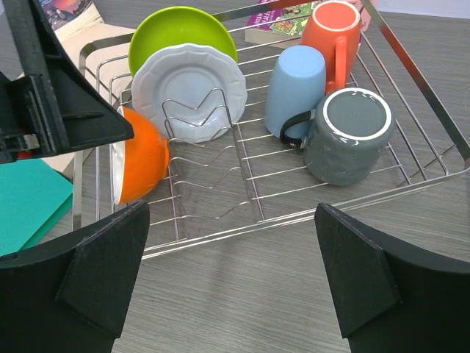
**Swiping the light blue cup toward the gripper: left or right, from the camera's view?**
left

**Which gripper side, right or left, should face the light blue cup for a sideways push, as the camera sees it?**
right

